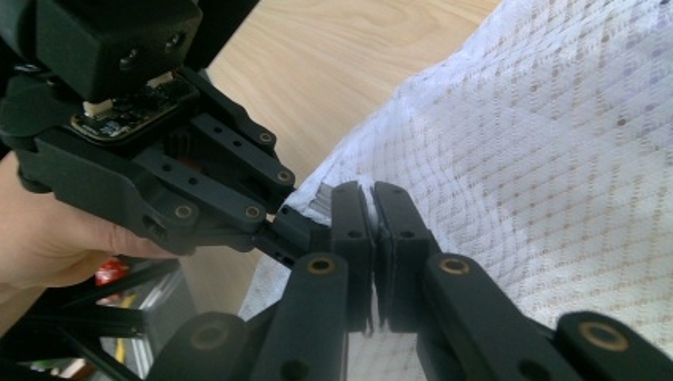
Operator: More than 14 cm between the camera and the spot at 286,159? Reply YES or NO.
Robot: YES.
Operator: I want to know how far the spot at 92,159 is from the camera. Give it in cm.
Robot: 11.1 cm.
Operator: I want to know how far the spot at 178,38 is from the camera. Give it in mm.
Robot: 135 mm.
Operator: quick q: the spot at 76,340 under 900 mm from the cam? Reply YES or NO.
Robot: NO.
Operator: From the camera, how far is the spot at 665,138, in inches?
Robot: 4.7 in.
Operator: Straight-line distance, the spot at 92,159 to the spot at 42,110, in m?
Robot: 0.026 m.
